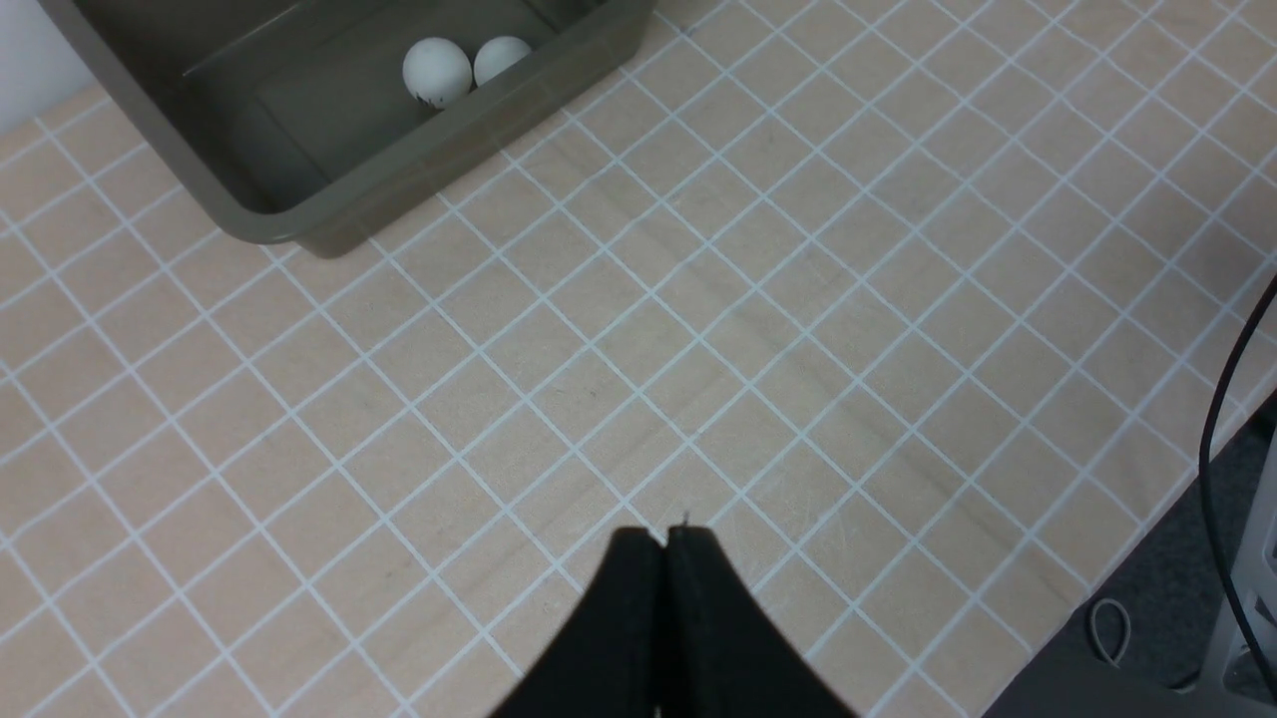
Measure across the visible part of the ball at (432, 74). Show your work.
True size ≈ 3.9 cm
Opposite edges: (408, 90), (464, 53)
Size in pixels = √((464 − 408)² + (90 − 53)²) = 67 px
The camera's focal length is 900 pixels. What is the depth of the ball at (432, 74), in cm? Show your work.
Depth = focal length × true size ÷ size in pixels = 900 × 3.9 ÷ 67 = 52.4 cm
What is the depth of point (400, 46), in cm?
57.1
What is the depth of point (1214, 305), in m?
0.528
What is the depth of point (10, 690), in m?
0.428
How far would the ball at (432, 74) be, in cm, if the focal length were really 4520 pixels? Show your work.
Depth = focal length × true size ÷ size in pixels = 4520 × 3.9 ÷ 67 = 263.1 cm
